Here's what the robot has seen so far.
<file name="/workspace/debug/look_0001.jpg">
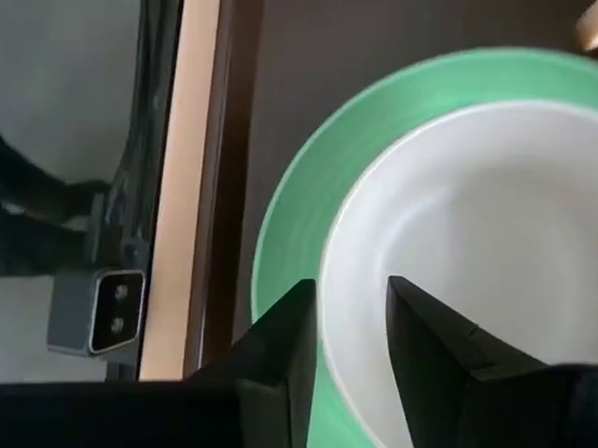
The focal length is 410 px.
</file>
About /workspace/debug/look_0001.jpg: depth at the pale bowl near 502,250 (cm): 22
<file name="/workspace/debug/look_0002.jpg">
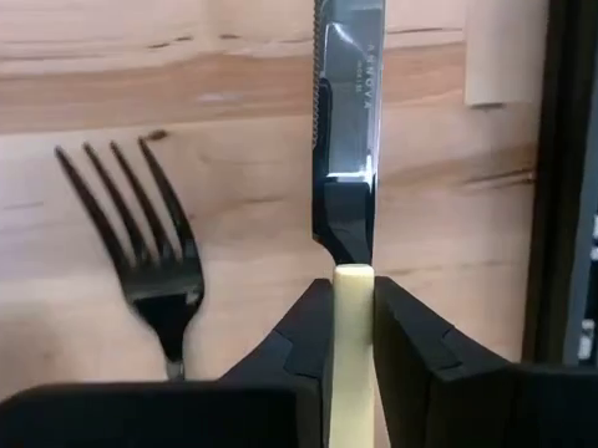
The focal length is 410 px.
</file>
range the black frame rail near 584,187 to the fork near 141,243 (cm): 13
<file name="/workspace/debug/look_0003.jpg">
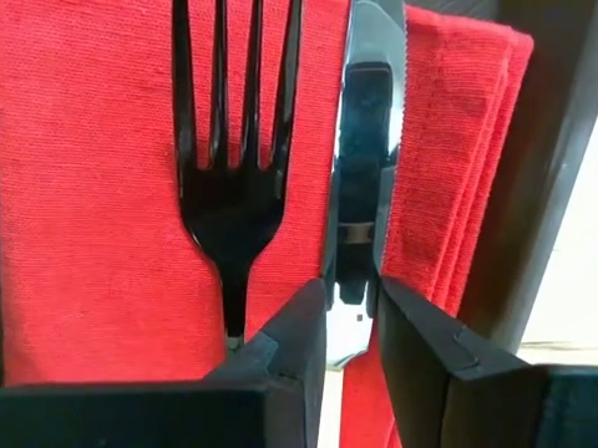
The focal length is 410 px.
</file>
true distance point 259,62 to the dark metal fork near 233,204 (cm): 3
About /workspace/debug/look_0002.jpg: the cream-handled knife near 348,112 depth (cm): 9
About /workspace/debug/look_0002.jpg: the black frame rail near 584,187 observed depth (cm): 11
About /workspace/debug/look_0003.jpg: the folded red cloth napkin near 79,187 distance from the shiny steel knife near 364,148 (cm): 7
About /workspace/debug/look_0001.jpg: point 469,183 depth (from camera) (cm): 22
